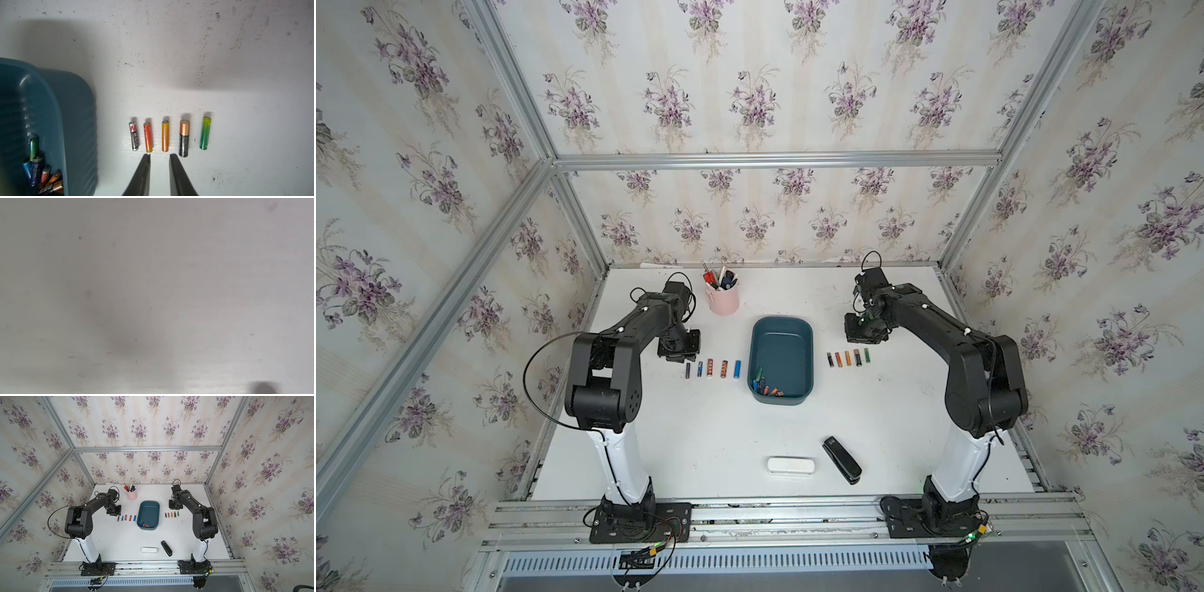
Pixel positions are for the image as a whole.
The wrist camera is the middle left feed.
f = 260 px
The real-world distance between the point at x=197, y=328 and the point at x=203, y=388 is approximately 2.8 centimeters.
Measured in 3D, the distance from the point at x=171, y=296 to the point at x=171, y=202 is 3.1 centimeters.
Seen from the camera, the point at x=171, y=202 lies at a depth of 9.5 centimeters.
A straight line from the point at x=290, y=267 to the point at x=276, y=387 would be 5.1 centimeters long.
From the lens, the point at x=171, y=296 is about 10.1 centimeters away.
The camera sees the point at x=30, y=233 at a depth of 9.4 centimeters.
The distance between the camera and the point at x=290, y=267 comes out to 10.2 centimeters.
